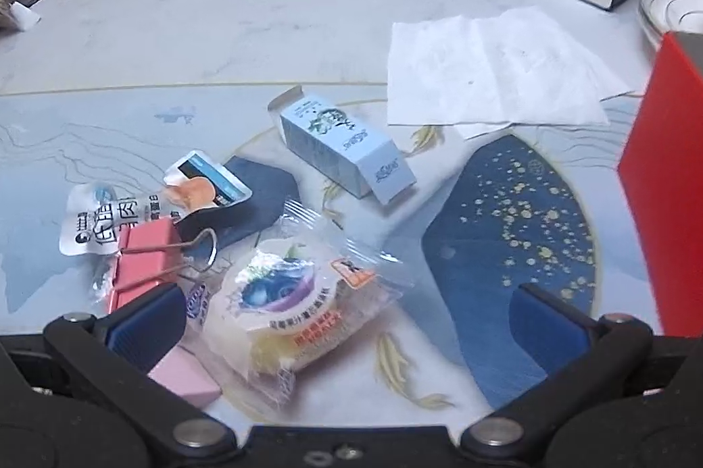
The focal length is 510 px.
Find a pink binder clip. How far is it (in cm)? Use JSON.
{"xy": [143, 263], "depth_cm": 23.0}
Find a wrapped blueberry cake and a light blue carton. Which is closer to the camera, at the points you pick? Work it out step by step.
Wrapped blueberry cake: at (294, 304), depth ≈ 21.3 cm
Light blue carton: at (348, 148), depth ≈ 29.2 cm
Depths: 21.3 < 29.2
Answer: wrapped blueberry cake
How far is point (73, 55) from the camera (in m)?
0.474
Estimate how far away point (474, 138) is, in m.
0.339
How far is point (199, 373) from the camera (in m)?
0.220
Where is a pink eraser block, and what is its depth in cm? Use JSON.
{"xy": [189, 378], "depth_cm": 21.4}
